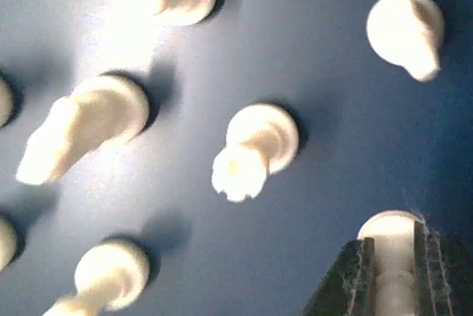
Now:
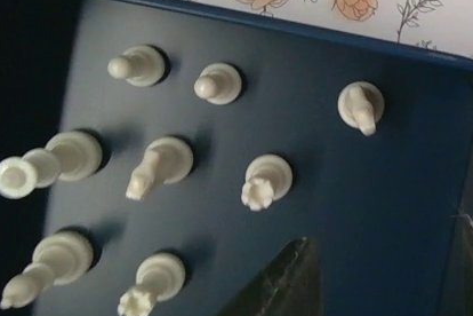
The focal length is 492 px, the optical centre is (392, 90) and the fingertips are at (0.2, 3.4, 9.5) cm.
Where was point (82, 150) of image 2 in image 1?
out of view
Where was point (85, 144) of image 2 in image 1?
out of view
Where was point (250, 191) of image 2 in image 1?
[229, 169]
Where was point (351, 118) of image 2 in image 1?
[390, 50]
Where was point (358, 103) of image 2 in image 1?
[406, 28]
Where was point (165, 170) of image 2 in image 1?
[94, 130]
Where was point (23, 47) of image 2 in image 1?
out of view
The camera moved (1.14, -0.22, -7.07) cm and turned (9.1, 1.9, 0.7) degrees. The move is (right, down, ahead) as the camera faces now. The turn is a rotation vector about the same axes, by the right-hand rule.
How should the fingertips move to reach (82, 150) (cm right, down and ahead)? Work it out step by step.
In image 1: out of view, so can't triangulate
Estimated depth ≈ 18.0 cm
Right of the camera ≈ -11.5 cm
Down from the camera ≈ 2.2 cm
From the fingertips = (right, down, depth) - fingertips = (-11.5, 2.2, 18.0) - (0.2, 3.4, 9.5) = (-11.7, -1.2, 8.5) cm
Would closing now pinch that exact spot? no
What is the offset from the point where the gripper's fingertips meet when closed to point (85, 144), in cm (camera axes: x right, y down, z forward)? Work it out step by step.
In image 1: out of view, so can't triangulate
Estimated depth ≈ 18.2 cm
Right of the camera = (x - centre x) · depth / focal length = (85 - 392) · 18.2 / 492 = -11.4 cm
Down from the camera = (y - centre y) · depth / focal length = (144 - 90) · 18.2 / 492 = 2.0 cm
From the fingertips = (right, down, depth) - fingertips = (-11.4, 2.0, 18.2) - (0.2, 3.4, 9.5) = (-11.6, -1.4, 8.7) cm
Would closing now pinch that exact spot? no
